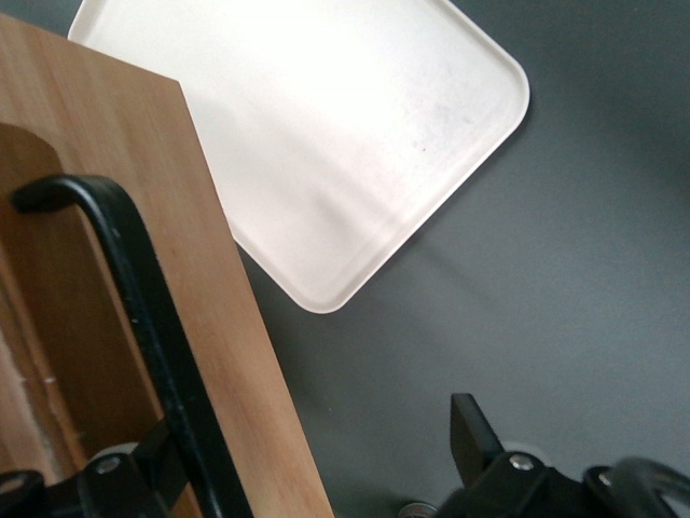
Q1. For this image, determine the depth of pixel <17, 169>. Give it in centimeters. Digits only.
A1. 12.4

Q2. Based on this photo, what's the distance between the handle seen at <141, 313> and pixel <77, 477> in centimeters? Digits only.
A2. 4.0

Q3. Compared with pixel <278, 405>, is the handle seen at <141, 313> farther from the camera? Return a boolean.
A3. false

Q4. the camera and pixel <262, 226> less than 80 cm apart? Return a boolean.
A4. true

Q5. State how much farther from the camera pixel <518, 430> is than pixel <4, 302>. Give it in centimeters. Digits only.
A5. 25.3

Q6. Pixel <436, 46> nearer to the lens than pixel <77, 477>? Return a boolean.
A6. false

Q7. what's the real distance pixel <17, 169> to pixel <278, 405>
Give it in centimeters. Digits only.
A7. 14.3

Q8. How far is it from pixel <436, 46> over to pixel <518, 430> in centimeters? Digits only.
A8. 33.0

